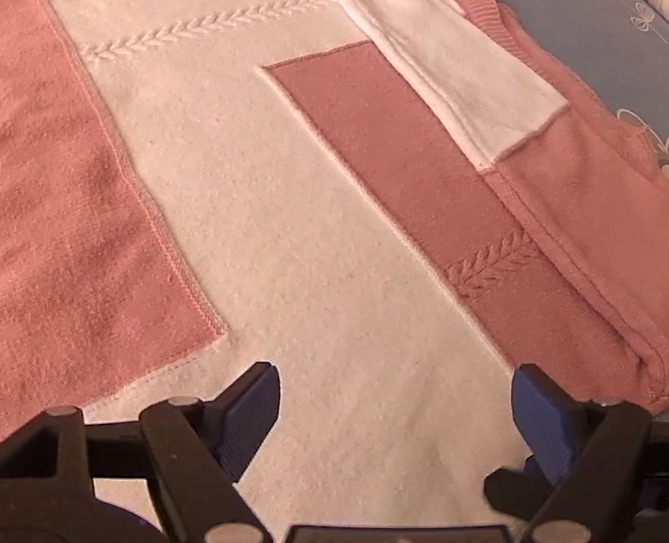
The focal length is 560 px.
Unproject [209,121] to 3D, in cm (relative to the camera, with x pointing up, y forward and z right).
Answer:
(7.8, 28.3, -6.7)

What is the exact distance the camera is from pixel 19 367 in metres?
0.193

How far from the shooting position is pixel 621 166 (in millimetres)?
354

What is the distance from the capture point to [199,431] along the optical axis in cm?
10.7

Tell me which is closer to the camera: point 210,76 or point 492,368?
point 492,368

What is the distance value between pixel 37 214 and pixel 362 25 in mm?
247

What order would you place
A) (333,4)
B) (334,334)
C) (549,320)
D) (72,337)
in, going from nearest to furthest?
(72,337), (334,334), (549,320), (333,4)

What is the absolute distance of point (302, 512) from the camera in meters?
0.196

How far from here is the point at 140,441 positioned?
9.7 centimetres

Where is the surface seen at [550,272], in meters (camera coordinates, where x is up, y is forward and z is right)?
(-0.001, 0.290, 0.118)

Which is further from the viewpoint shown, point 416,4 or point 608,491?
point 416,4

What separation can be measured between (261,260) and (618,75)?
0.432 m

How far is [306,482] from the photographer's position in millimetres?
203

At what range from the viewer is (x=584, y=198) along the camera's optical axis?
32.4 centimetres

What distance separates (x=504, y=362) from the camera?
25.1 centimetres

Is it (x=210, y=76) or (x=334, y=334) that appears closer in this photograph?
(x=334, y=334)

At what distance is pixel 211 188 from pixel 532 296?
171 millimetres

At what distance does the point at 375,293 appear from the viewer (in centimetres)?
25.5

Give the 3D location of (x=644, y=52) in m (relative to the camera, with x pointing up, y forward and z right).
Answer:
(0.258, 0.547, 0.361)

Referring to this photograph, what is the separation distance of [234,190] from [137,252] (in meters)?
0.057

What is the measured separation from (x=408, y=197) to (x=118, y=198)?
14.7 cm

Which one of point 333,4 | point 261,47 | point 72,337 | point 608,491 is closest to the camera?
point 608,491

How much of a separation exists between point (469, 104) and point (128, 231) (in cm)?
22.1
